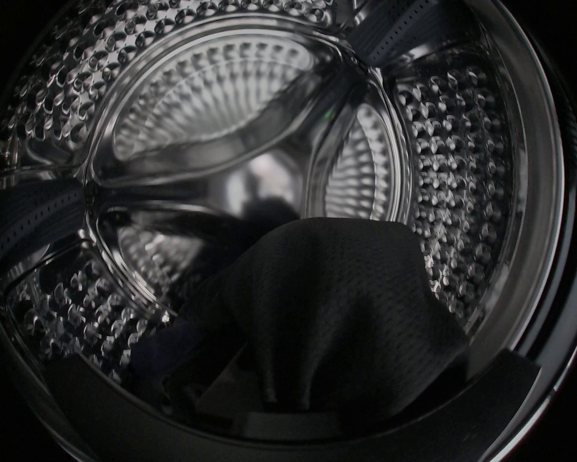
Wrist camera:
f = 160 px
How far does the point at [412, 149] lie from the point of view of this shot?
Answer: 19.7 cm
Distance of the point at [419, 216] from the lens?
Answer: 22.0 cm
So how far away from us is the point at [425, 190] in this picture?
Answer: 20.2 cm
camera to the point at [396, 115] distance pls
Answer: 18.5 cm
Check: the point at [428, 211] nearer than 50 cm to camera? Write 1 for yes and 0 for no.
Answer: 1
